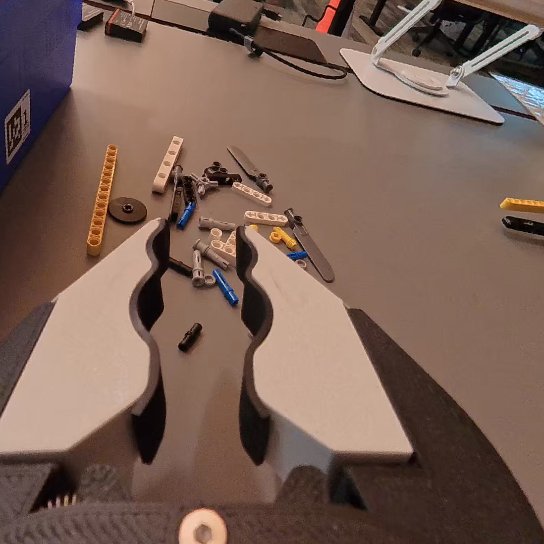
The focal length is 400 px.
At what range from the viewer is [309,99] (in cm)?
46.6

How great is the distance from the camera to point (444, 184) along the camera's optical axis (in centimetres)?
42.2

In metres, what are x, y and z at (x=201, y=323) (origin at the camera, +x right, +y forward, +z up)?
(-0.039, 0.205, -0.026)

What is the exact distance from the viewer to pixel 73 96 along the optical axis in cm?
30.7

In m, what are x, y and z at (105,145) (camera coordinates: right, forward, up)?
(-0.125, 0.278, 0.095)

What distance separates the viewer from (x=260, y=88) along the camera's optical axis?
44.5 centimetres

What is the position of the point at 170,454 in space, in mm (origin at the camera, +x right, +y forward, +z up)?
(-43, 157, -73)

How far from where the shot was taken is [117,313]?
0.284ft

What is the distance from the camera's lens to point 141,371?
0.244 ft

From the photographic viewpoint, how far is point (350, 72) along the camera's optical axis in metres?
0.59

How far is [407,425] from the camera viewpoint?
73 mm

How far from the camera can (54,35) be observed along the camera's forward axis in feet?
0.76
